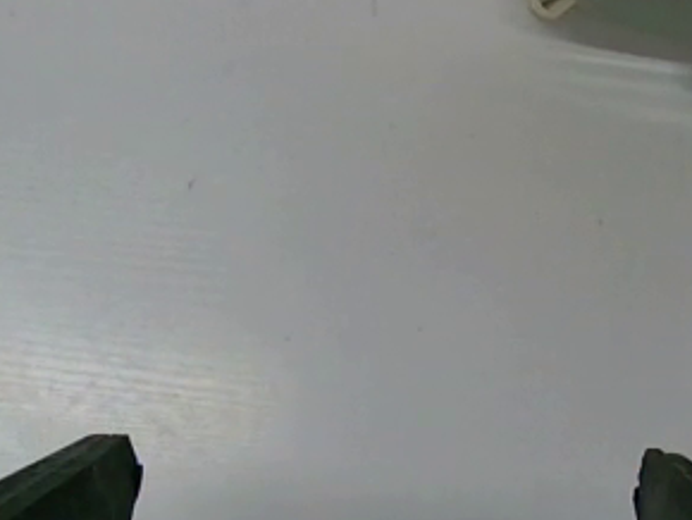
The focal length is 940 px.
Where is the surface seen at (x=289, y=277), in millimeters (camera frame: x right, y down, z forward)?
(-26, 9, 456)

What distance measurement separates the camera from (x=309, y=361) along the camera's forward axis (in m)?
0.448

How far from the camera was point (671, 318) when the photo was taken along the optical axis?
475 millimetres

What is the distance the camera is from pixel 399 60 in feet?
1.596

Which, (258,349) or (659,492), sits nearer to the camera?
(659,492)

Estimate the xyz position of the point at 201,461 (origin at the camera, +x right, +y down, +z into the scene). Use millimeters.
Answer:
(-66, 94, 433)

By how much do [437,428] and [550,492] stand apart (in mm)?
65

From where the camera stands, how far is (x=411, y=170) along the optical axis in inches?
18.69

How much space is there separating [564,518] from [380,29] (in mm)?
262

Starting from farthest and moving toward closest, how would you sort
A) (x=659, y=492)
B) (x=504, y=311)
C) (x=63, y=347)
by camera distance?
(x=504, y=311)
(x=63, y=347)
(x=659, y=492)

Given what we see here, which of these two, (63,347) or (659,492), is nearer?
(659,492)

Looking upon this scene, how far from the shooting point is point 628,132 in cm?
49.4

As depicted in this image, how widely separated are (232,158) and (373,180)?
69 mm

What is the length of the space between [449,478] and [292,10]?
0.801ft

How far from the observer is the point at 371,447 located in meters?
0.443

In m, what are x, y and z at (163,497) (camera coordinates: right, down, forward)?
(-0.083, 0.109, 0.427)

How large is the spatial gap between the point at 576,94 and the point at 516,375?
6.01 inches

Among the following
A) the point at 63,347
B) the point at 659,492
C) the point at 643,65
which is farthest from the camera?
the point at 643,65

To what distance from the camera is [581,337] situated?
1.533ft

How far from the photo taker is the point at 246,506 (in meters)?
0.431

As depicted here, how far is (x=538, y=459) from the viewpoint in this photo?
17.77 inches

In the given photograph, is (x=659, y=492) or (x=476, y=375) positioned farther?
(x=476, y=375)

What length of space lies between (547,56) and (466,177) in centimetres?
8.2
